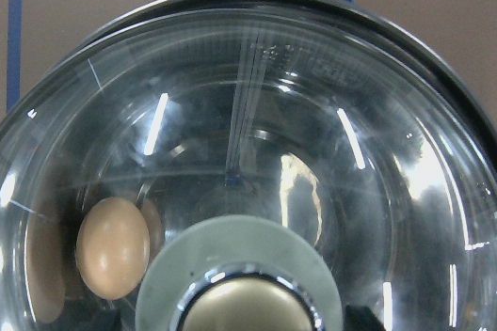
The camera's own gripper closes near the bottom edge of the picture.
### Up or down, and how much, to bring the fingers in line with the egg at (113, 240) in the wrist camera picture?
up 0.6 centimetres

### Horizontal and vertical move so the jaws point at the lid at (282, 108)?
right 3.8 centimetres; up 8.0 centimetres

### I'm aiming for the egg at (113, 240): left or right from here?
left

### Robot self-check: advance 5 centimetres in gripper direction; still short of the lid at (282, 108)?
yes

